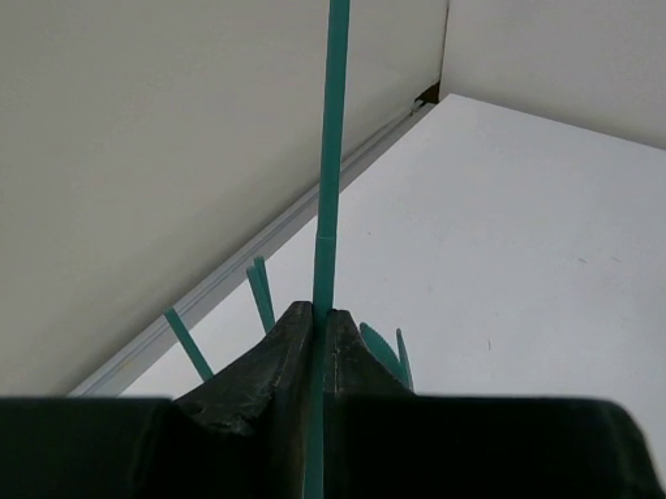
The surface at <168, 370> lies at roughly 18.6in from the camera.
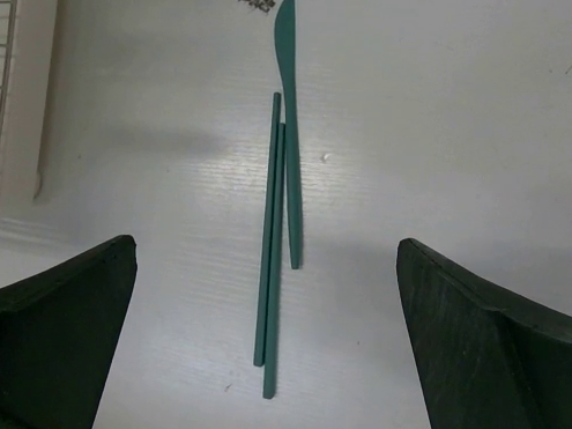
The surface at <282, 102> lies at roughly 12.2in from the camera.
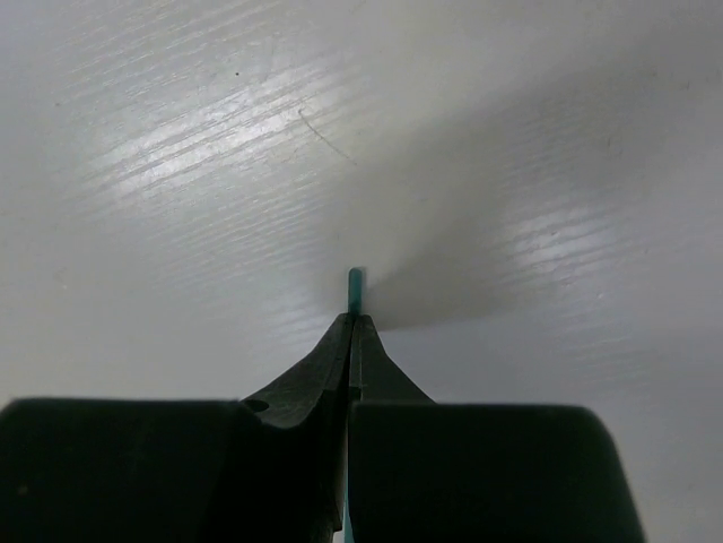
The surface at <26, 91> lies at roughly 5.0in from the camera.
